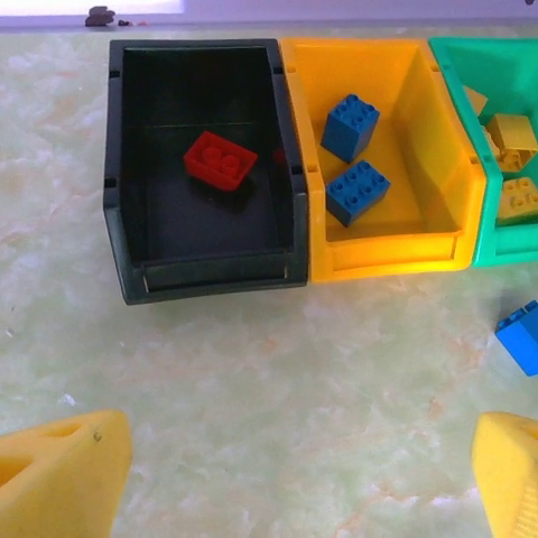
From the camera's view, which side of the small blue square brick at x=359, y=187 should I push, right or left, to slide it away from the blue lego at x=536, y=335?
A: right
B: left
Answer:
A
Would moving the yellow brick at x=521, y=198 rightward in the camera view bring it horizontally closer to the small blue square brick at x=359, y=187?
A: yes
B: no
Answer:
B
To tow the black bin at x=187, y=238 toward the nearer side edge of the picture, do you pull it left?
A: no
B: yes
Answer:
B
